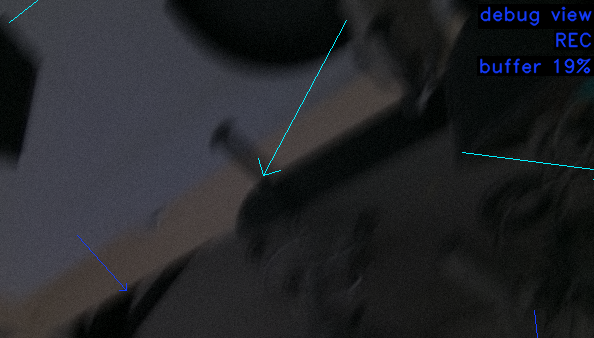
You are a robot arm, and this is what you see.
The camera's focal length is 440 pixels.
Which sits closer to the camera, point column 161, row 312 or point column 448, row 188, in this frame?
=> Checking point column 161, row 312 against point column 448, row 188, the one with less depth is point column 448, row 188.
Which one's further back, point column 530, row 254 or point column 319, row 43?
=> Of point column 530, row 254 and point column 319, row 43, the one farther from the camera is point column 530, row 254.
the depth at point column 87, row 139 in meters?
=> The depth of point column 87, row 139 is 0.39 m.
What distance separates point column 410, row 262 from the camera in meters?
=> Seen from the camera, point column 410, row 262 lies at a depth of 1.59 m.
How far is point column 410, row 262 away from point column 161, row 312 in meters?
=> Taking depth into account, point column 410, row 262 and point column 161, row 312 are 1.01 m apart.
